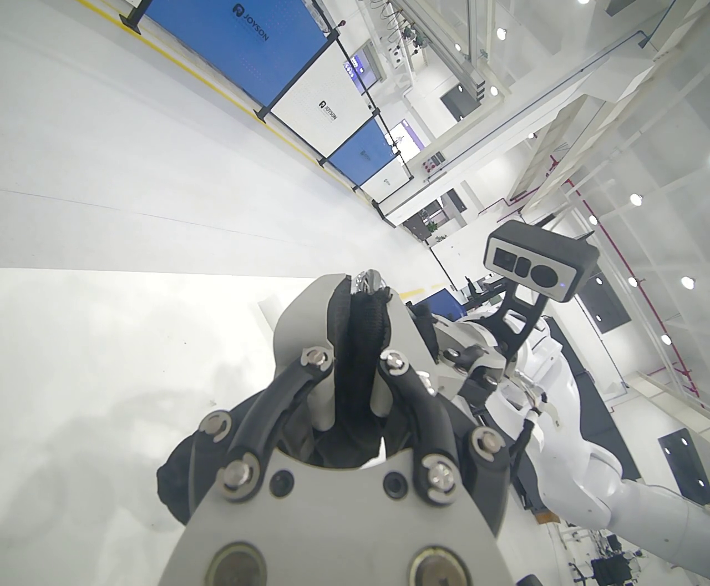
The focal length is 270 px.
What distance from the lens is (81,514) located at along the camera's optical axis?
0.574ft

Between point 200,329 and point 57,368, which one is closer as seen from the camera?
point 57,368

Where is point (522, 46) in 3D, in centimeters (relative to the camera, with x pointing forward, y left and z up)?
(388.2, -295.4, 405.0)

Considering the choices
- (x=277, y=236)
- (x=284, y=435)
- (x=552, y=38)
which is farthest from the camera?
(x=552, y=38)

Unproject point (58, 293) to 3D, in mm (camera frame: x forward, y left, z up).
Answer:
(236, 269, 4)

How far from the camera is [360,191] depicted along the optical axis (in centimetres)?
502.5

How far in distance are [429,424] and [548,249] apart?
0.168 m

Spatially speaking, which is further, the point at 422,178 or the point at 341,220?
the point at 422,178

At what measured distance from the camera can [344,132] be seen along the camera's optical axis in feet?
12.039

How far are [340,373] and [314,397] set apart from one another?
2.8 centimetres

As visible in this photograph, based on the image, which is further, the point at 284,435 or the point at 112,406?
the point at 112,406

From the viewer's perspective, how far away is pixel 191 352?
0.323 m

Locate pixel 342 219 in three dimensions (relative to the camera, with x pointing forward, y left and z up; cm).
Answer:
(348.3, -4.2, 103.1)

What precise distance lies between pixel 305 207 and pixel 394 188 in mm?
2990

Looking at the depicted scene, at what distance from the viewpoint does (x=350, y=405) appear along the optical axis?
0.114m

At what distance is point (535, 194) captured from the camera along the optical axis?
5.688 metres

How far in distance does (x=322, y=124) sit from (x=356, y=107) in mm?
500

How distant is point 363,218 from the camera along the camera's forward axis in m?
4.415

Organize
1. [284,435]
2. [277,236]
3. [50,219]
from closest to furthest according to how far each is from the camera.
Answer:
[284,435] < [50,219] < [277,236]

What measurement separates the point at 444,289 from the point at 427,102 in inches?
234.10

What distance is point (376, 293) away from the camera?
0.117 metres

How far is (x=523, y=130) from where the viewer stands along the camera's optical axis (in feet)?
12.541

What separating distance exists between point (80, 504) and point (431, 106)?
708.3cm
